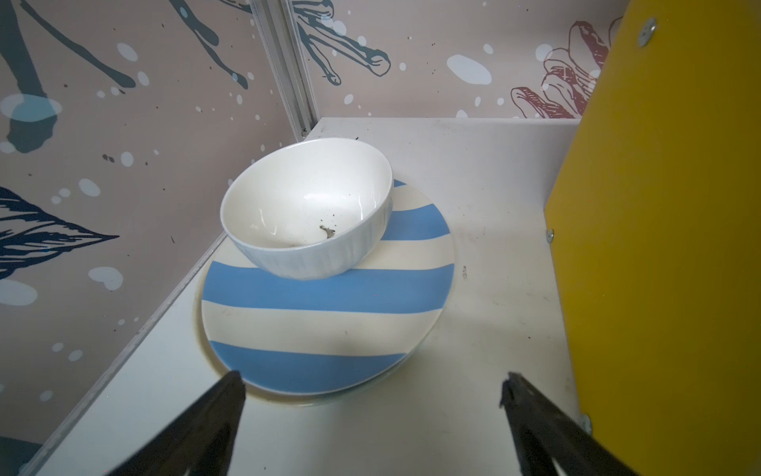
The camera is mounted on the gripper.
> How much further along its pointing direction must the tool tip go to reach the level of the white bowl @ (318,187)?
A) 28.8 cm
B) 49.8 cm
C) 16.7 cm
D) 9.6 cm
C
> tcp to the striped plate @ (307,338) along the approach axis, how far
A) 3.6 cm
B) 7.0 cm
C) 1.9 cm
B
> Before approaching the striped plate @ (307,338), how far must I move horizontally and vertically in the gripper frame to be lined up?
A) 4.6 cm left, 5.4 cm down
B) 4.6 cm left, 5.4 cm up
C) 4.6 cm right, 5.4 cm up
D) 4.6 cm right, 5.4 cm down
A
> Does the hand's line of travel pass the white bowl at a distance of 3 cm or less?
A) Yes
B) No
B
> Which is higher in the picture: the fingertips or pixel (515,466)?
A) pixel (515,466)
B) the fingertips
B
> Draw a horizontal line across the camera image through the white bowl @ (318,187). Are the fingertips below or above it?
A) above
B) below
B
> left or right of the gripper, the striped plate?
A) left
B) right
A
